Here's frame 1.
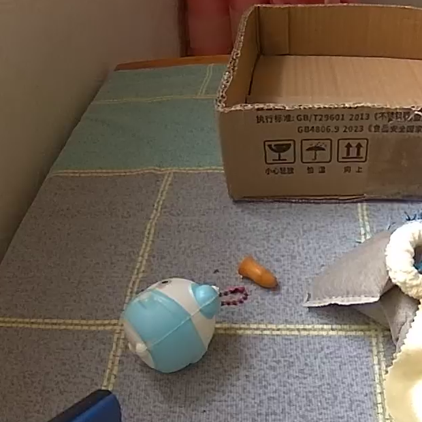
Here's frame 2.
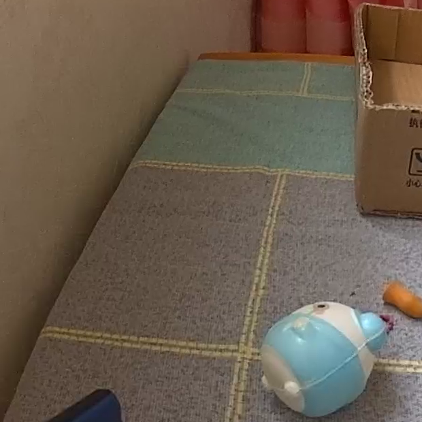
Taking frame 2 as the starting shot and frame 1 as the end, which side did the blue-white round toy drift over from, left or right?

right

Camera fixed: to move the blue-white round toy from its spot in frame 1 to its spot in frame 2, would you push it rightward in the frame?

yes

